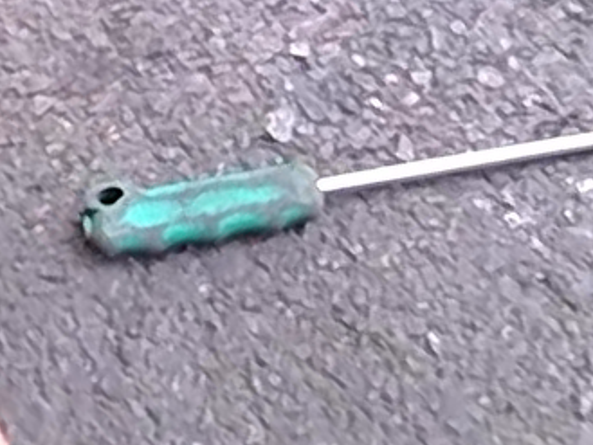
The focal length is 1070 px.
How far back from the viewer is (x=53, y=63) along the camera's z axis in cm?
47.6

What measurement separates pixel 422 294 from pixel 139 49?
167 mm

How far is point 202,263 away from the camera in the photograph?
0.445 meters

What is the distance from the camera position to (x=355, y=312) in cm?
44.2

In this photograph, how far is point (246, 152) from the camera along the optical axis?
46.4cm

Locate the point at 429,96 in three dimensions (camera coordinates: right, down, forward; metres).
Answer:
(0.060, -0.057, 0.481)

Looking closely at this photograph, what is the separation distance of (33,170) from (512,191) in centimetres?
20.7

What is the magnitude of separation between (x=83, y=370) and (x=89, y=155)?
3.70 inches

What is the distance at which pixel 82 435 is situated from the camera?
16.43 inches

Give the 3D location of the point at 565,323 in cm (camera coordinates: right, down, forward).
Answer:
(11.0, 4.1, 44.5)

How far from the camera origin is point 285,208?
43.6cm

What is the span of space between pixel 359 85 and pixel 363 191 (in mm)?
52

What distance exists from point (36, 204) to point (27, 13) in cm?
9.6

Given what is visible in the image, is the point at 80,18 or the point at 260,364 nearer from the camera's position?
the point at 260,364

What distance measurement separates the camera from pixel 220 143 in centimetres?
46.6

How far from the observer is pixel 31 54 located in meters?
0.477

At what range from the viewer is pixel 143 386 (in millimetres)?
425

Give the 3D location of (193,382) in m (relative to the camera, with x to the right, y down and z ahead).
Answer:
(-0.041, 0.063, 0.427)

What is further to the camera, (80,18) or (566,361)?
(80,18)

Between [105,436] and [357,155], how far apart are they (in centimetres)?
15.8
